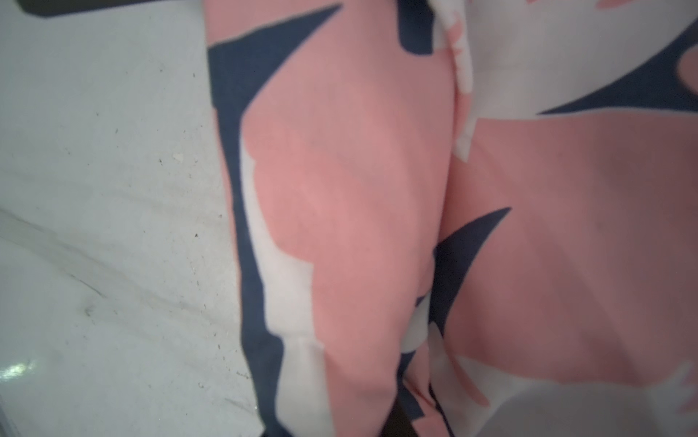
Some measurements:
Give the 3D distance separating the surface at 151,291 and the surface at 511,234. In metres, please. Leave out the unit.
0.197
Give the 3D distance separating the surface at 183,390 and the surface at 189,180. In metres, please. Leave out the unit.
0.113
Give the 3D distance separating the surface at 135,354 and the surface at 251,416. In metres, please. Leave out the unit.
0.086
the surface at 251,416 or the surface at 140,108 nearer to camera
surface at 251,416
